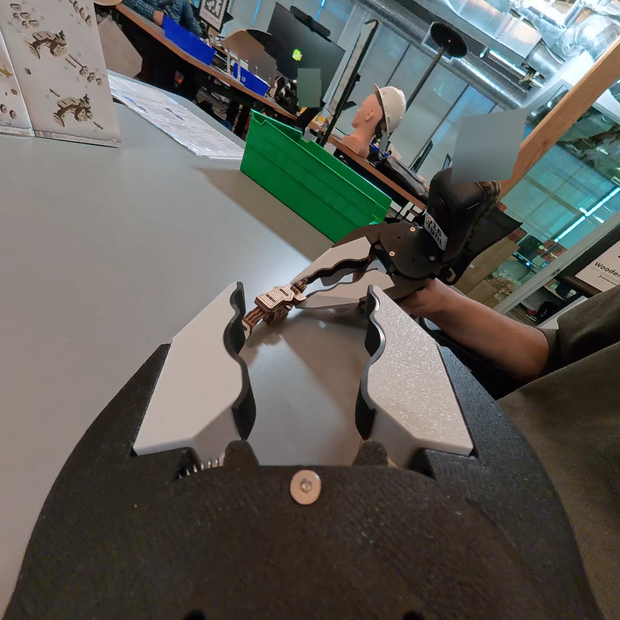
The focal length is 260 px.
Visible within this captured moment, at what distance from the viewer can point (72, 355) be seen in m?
0.144

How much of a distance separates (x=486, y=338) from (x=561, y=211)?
6483 mm

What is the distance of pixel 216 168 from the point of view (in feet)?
1.507

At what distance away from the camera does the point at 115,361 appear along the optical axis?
0.153 metres

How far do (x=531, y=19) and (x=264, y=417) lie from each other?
508.6 centimetres

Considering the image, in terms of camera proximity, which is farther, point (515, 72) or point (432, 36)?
point (515, 72)

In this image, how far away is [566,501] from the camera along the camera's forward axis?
18.4 centimetres

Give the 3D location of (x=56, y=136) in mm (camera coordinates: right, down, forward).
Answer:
(-269, -184, 276)

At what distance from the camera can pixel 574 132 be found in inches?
156.45

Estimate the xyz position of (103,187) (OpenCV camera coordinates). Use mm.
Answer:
(-207, -123, 261)

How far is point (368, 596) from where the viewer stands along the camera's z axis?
3.8 centimetres

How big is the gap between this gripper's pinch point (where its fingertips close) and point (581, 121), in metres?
5.863

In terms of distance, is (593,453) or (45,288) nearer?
(45,288)

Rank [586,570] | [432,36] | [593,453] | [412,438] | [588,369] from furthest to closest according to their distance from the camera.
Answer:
1. [432,36]
2. [588,369]
3. [593,453]
4. [586,570]
5. [412,438]

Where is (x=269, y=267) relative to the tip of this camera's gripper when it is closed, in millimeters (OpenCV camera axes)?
(-50, -38, 164)

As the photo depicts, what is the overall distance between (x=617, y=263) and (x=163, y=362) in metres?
0.819

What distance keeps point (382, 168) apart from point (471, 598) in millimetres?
1870

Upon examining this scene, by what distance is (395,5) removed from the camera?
171.56 inches

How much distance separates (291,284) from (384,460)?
0.698ft

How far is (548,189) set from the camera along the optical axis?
4753 mm

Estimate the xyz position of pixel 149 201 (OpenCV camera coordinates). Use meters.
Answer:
(-0.177, -0.120, 0.286)

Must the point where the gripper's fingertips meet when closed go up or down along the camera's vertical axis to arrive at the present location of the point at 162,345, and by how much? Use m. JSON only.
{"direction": "down", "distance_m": 0.027}

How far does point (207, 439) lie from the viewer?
6.3 cm

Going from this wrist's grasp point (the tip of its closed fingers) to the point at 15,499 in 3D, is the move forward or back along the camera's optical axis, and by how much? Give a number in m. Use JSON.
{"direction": "back", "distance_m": 0.053}

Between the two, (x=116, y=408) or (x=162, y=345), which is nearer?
(x=116, y=408)

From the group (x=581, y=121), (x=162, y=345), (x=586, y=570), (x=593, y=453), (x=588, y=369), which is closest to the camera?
(x=162, y=345)

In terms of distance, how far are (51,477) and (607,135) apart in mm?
6067
